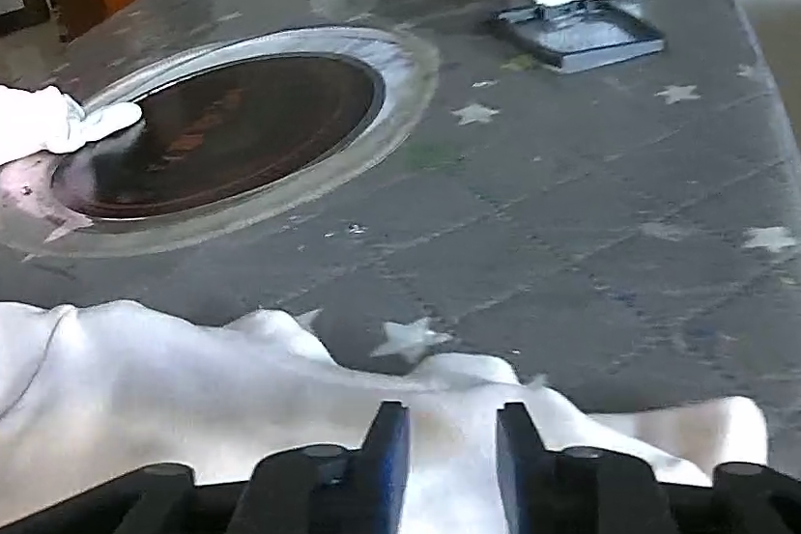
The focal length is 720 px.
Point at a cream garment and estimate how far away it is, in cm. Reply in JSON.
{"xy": [98, 394], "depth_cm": 21.6}
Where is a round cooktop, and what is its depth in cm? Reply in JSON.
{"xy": [220, 132], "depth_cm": 43.9}
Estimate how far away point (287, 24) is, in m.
0.598
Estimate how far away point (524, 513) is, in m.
0.095
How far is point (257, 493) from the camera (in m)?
0.081
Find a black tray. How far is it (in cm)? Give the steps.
Position in the image: (575, 37)
Edge pixels: (508, 40), (659, 32)
Size in pixels = √((659 − 508)² + (40 − 32)²) = 151 px
True size ≈ 10.1 cm
Depth = focal length × true size ÷ size in pixels = 720 × 10.1 ÷ 151 = 48.2 cm
